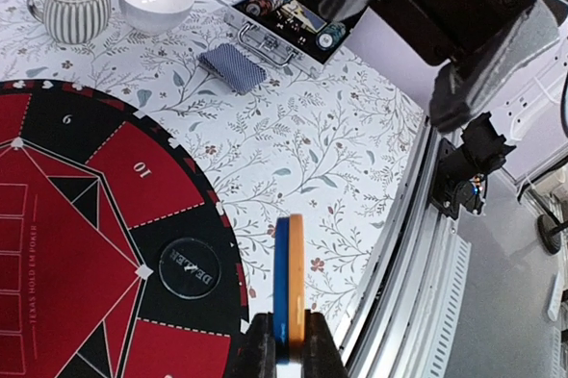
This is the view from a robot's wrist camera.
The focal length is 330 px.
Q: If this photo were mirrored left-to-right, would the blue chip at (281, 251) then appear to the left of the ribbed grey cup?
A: yes
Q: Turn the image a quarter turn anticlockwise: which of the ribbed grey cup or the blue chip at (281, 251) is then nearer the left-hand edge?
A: the ribbed grey cup
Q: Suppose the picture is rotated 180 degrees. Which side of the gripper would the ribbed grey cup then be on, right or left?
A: right
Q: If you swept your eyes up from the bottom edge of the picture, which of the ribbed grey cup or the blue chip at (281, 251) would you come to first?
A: the blue chip
